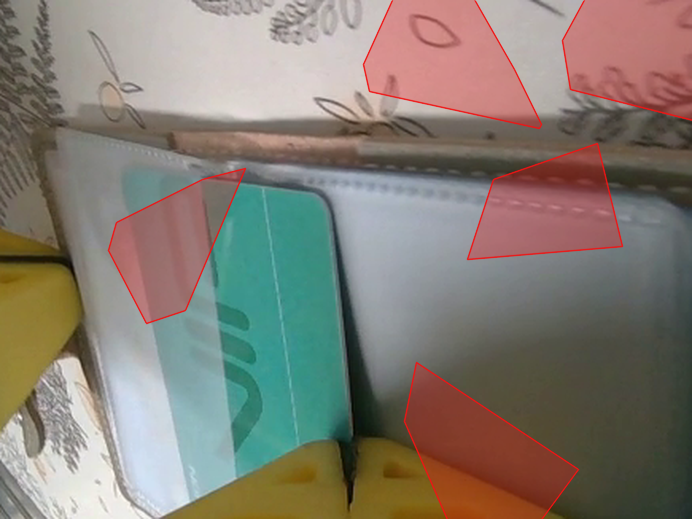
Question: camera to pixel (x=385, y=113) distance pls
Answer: About 7.9 cm

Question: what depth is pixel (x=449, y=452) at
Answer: About 8.4 cm

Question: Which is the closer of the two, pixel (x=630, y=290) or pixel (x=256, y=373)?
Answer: Pixel (x=630, y=290)

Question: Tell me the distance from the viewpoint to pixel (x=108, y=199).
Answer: About 12.5 cm

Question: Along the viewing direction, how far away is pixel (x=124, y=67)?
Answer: About 11.4 cm

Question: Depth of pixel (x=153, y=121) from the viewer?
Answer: About 11.3 cm

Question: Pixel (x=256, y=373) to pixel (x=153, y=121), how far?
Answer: About 5.0 cm

